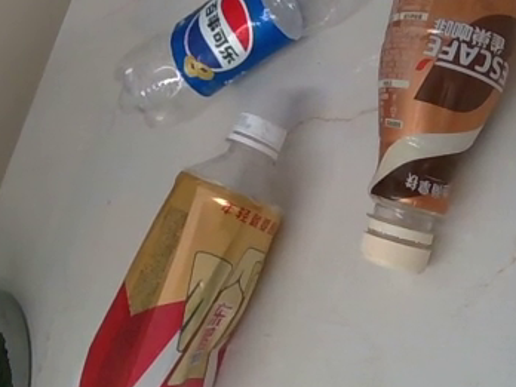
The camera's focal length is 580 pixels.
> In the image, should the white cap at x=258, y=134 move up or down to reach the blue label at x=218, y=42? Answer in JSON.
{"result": "up"}
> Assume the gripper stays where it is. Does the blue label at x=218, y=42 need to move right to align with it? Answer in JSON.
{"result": true}
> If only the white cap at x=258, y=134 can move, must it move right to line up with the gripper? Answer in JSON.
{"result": true}
